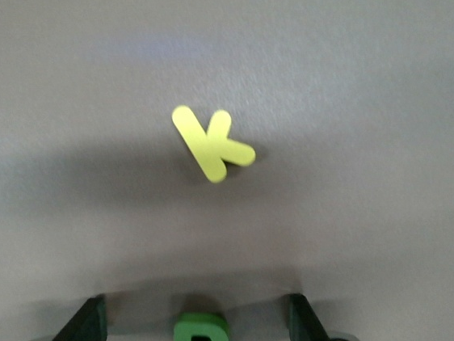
- Where's the small chunky green toy letter near 201,339 relative to you, gripper frame, all three ways (cm)? Return JSON. Use signs: + is right and up and forward.
- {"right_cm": 0, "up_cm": -1, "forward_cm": -2}
